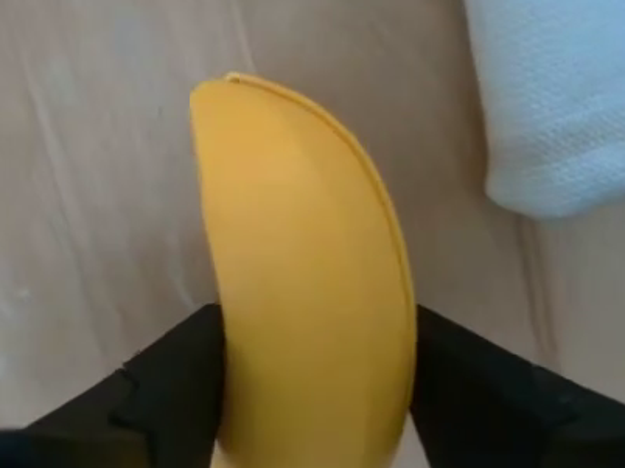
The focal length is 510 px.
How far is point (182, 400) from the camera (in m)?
0.070
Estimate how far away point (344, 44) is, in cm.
10.2
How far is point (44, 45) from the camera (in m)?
0.101
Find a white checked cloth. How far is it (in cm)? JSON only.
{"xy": [618, 36], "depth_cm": 8.5}
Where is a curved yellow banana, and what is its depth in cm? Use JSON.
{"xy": [307, 246], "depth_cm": 7.9}
